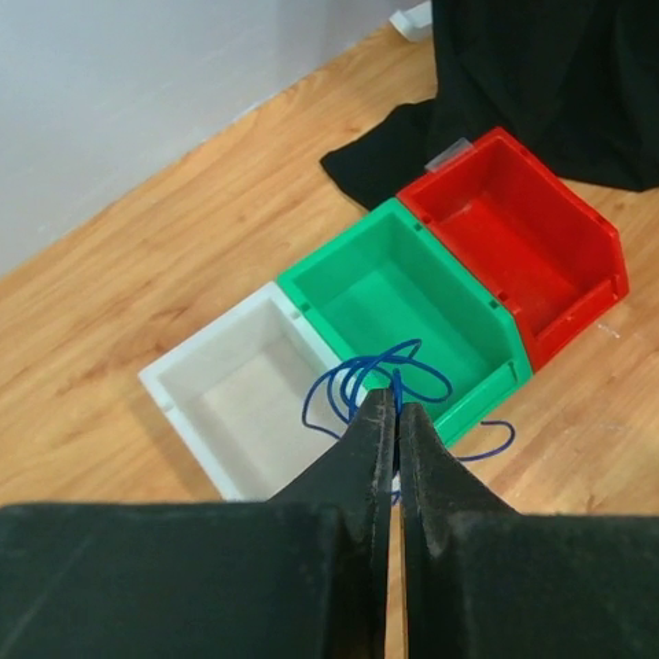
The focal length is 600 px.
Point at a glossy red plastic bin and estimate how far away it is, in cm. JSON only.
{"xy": [512, 223], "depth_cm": 56.3}
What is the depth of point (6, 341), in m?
0.51
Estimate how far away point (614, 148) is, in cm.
57.6
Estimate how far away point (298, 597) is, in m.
0.03
